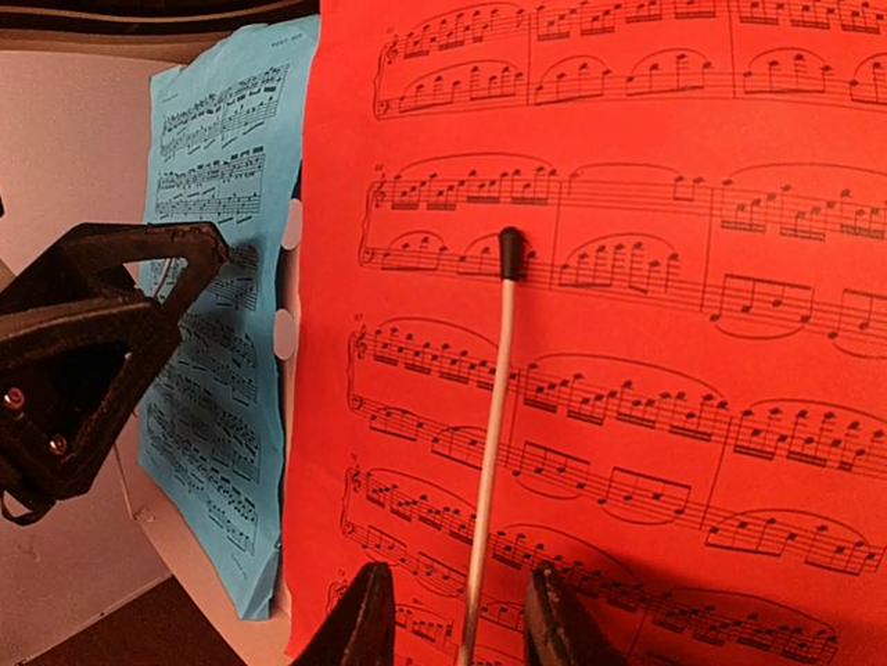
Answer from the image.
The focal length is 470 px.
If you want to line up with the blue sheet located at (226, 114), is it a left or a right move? Left
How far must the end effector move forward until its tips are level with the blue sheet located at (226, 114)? 5.9 inches
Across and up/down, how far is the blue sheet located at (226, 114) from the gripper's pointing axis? Left 4.2 inches, up 4.1 inches
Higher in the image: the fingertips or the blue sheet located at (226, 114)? The blue sheet located at (226, 114)
